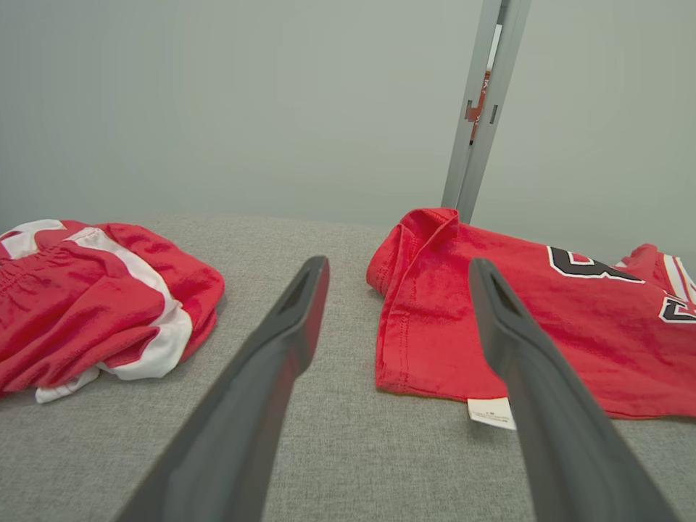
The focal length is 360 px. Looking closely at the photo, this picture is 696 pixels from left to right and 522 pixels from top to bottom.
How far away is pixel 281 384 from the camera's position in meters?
0.076

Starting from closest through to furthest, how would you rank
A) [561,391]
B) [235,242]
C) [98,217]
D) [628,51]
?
[561,391]
[235,242]
[628,51]
[98,217]

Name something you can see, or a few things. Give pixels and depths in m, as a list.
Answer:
- jersey [577, 341]: 0.263 m

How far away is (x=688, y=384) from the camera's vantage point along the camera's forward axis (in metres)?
0.233

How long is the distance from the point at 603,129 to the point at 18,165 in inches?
45.49

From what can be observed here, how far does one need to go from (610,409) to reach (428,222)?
0.191 meters

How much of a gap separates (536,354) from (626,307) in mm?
255

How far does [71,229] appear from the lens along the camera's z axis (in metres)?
0.320

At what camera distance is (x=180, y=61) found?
621 mm

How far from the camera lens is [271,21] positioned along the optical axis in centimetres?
58.3

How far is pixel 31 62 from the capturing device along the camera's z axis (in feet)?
2.071

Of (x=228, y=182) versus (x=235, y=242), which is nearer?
(x=235, y=242)

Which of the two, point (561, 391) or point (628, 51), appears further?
point (628, 51)

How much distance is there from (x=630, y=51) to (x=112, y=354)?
2.792ft

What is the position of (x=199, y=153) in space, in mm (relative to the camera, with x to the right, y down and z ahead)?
(-282, -207, 704)

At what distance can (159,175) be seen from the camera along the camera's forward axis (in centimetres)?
72.9

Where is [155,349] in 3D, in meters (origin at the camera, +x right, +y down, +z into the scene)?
(-0.113, 0.052, 0.221)

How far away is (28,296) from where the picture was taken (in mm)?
242
